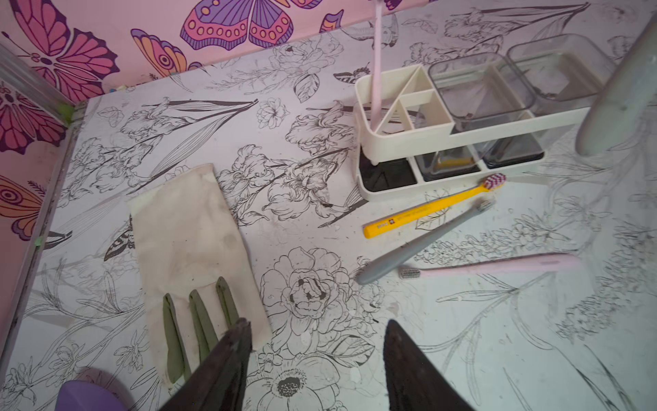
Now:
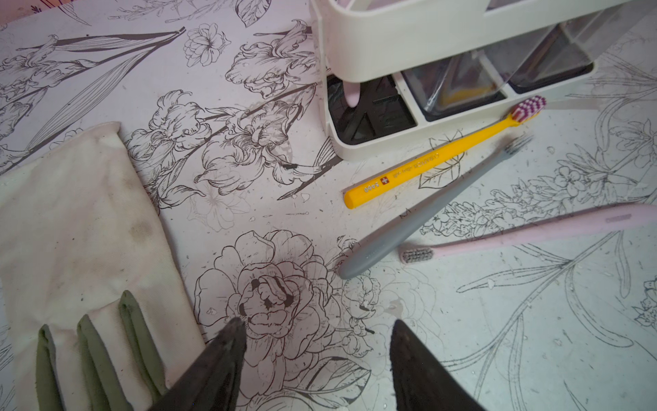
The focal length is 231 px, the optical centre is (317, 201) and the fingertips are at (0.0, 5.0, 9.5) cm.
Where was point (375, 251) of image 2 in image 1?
[382, 269]
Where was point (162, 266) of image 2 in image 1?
[242, 264]
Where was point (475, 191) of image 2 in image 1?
[454, 235]
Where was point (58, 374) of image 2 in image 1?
[178, 324]
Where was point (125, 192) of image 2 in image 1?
[220, 213]
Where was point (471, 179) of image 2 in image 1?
[451, 226]
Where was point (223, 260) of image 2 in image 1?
[280, 264]
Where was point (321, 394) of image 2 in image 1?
[341, 358]
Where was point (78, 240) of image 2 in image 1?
[189, 241]
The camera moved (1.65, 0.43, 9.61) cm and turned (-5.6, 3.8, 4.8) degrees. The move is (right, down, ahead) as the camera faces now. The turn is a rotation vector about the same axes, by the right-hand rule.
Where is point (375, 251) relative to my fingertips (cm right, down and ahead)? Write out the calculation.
Match in image 1: (382, 269)
Lens distortion: small, but non-square pixels can throw off triangulation
Depth by eye ≈ 16.9 cm
Right of the camera ≈ 4.3 cm
Down from the camera ≈ 3.5 cm
From the fingertips = (right, down, depth) − fingertips = (4.3, 3.5, 16.9) − (0.0, 5.0, 9.5) = (4.3, -1.5, 7.4) cm
Between the fingers? no
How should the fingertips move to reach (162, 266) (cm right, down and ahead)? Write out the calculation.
Match in image 1: (242, 264)
Lens distortion: small
Corrected for the turn = (242, 264) rotated by (5.6, -3.8, -4.8) degrees = (231, 248)
Disparity in x = 231 − 162 = 69 px
Pixels from centre = 231 − 317 = -86 px
Depth = (focal length × move right − pixels from centre × move ahead) ÷ disparity = (231 × 1.65 − (-86) × 9.61) ÷ 69 = (381.15 − (-826.46)) ÷ 69 = 1207.61 ÷ 69 = 17.5 cm
Right of the camera ≈ -11.8 cm
Down from the camera ≈ 4.7 cm
From the fingertips = (right, down, depth) − fingertips = (-11.8, 4.7, 17.5) − (0.0, 5.0, 9.5) = (-11.8, -0.3, 8.0) cm
Between the fingers? no
